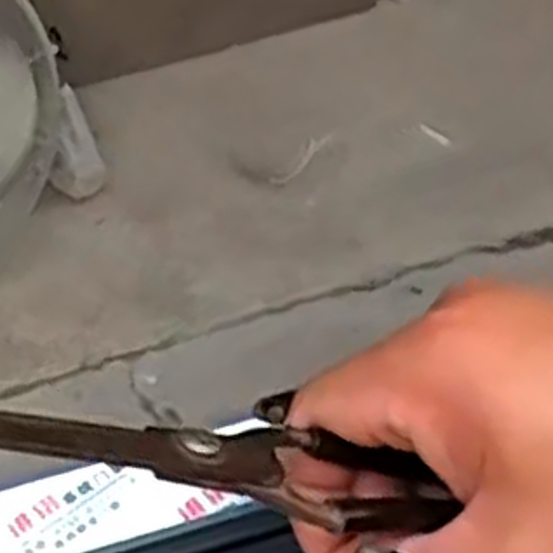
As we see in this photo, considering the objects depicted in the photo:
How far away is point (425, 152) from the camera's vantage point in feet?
6.688

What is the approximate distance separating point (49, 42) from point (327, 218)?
54.9 centimetres

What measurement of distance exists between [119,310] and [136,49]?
0.980m

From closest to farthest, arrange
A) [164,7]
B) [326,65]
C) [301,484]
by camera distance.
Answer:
[301,484] < [326,65] < [164,7]

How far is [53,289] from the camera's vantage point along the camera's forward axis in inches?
65.70

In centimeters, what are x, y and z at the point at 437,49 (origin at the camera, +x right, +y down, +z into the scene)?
(32.0, -45.4, 234.2)

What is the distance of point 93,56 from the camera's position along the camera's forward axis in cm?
248.9

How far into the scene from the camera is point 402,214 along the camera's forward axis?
198.6 cm

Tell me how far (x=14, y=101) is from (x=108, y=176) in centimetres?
24.5

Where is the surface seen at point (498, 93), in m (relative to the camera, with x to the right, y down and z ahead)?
(0.438, -0.365, 2.338)

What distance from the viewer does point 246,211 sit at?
191.2 centimetres

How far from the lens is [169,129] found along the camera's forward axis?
2.033 metres

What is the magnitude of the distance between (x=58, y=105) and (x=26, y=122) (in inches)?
2.34

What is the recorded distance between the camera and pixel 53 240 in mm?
1878

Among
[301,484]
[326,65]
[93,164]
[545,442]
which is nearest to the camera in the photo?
[545,442]

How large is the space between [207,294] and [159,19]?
1.022m

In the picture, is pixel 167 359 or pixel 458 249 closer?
pixel 167 359

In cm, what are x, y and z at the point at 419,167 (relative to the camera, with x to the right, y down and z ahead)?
(24.7, -18.8, 202.4)

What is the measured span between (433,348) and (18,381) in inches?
56.18

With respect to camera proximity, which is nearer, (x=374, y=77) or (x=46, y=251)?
(x=46, y=251)

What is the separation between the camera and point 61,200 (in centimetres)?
196.0

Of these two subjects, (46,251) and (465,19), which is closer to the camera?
(46,251)

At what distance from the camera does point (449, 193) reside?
2.006 metres
